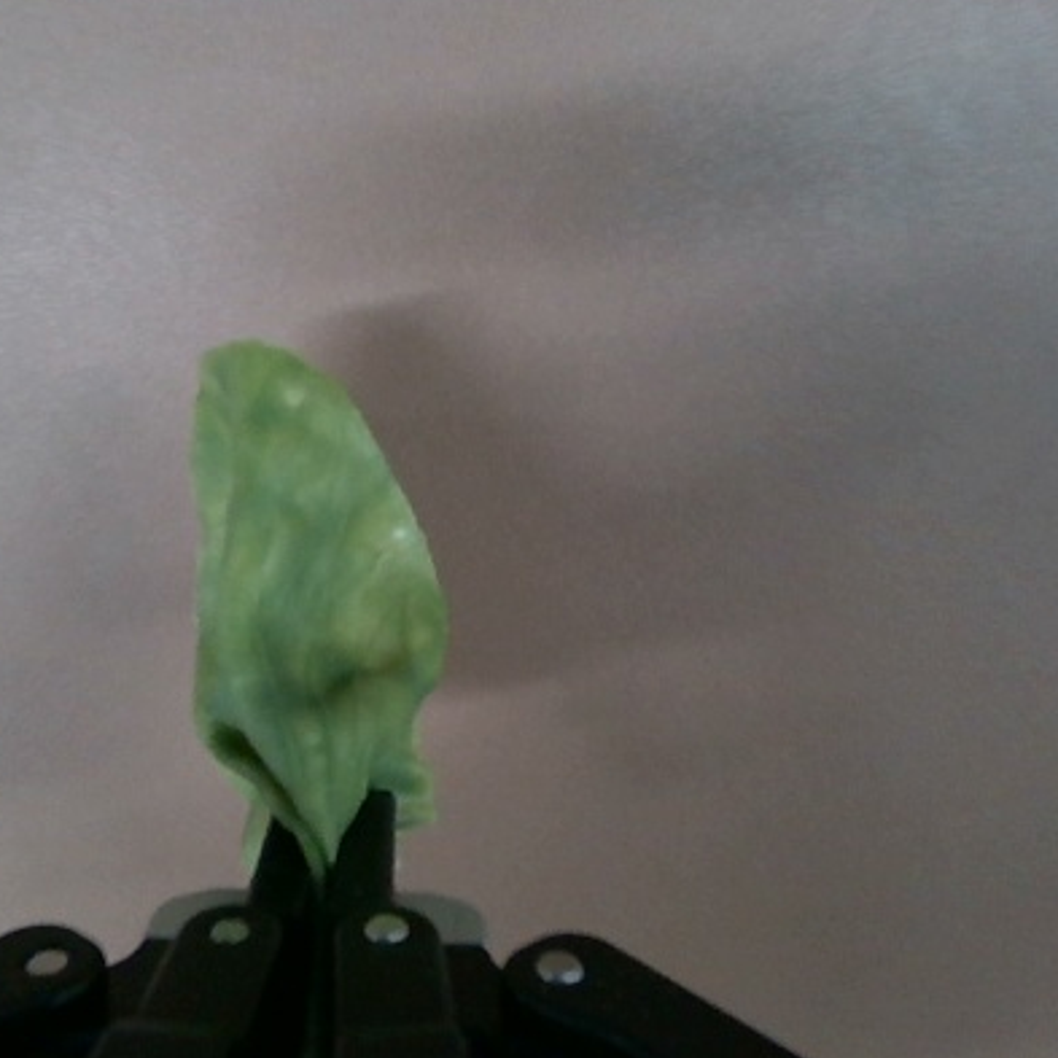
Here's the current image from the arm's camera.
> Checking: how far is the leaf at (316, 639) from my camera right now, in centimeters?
15.8 centimeters
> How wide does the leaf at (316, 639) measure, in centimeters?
4.0 centimeters
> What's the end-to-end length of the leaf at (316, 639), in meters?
0.078 meters
